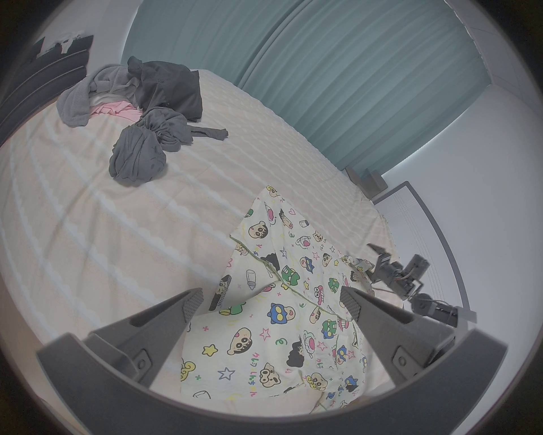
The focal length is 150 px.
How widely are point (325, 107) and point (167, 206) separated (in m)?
1.43

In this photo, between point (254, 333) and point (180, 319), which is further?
point (254, 333)

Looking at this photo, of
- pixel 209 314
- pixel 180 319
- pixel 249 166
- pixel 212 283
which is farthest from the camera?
pixel 249 166

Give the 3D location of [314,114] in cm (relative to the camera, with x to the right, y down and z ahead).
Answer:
(39.7, -93.1, 113.7)

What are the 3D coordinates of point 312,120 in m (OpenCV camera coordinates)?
(0.383, -0.896, 1.180)

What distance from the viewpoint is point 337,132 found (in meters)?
1.21

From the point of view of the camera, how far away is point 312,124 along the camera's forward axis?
1204mm

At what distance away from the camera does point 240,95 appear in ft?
2.55

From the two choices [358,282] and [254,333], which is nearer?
[254,333]

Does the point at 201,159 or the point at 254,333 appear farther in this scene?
the point at 201,159

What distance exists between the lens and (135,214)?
0.20 m

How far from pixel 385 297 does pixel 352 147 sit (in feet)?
4.51

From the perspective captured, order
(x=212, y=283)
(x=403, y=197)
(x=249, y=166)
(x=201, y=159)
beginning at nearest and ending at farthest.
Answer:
(x=212, y=283)
(x=201, y=159)
(x=249, y=166)
(x=403, y=197)

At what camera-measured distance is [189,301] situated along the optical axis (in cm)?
7.6

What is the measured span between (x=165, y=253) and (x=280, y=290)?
22.4 centimetres

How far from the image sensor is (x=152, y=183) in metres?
0.23

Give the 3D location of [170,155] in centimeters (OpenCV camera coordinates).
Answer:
(-23.6, -14.4, 28.6)

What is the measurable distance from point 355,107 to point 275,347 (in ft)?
5.35

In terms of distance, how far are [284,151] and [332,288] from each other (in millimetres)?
603

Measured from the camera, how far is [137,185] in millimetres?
213

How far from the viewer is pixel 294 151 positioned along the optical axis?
2.445 feet

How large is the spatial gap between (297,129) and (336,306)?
1.43 metres

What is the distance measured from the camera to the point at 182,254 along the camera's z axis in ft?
0.71
